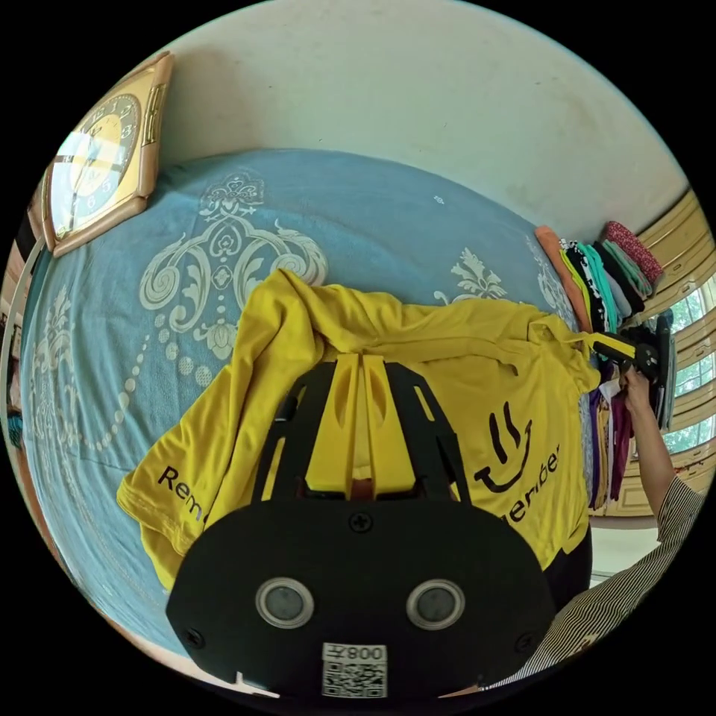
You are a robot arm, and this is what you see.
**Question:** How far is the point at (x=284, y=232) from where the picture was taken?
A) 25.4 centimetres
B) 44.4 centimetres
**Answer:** A

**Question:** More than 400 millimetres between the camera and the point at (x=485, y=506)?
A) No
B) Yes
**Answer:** A

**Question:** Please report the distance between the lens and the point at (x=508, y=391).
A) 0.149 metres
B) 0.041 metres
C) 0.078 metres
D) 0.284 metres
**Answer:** D

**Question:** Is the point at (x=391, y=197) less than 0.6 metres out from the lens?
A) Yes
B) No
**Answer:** A

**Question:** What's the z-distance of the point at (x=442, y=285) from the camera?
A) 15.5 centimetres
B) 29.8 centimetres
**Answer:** B

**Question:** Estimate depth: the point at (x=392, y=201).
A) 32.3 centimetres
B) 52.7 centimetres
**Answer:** A

